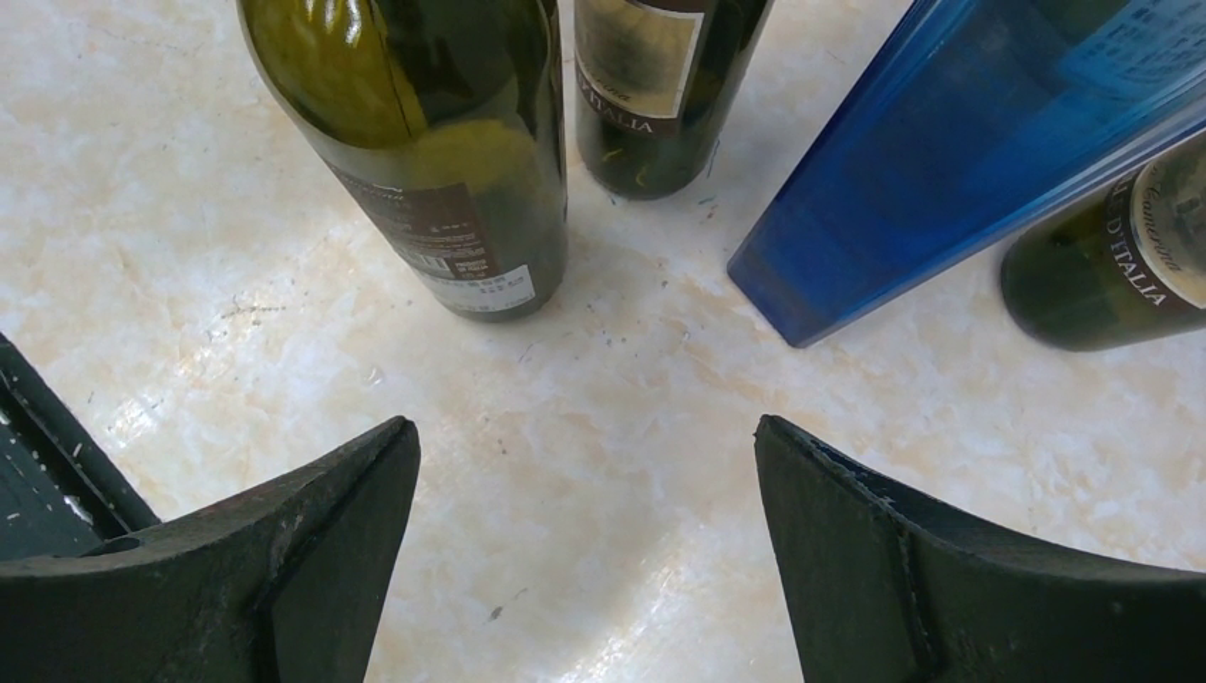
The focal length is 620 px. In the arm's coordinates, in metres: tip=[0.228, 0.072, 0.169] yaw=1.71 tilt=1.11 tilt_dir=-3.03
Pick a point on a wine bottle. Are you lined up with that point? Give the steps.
Wine bottle: pixel (1102, 271)
Going straight down, the gripper lands at: (574, 464)
Error right in the image ≈ 0.228 m
Error up in the image ≈ 0.078 m
Image right, in the arm's axes = (cos(yaw), sin(yaw)) = (cos(1.71), sin(1.71)) = (-0.139, 0.990)
Image up, in the arm's axes = (-sin(yaw), cos(yaw)) = (-0.990, -0.139)
Move = error right × image right + error up × image up = 0.228 × (-0.139, 0.990) + 0.078 × (-0.990, -0.139) = (-0.109, 0.215) m
Goal = tip + move = (0.228, 0.072) + (-0.109, 0.215) = (0.119, 0.287) m
Length of the move = √((-0.109)² + 0.215²) = 0.241 m
Lined up (within 0.02 m)? 0.241 ≥ 0.02, so no
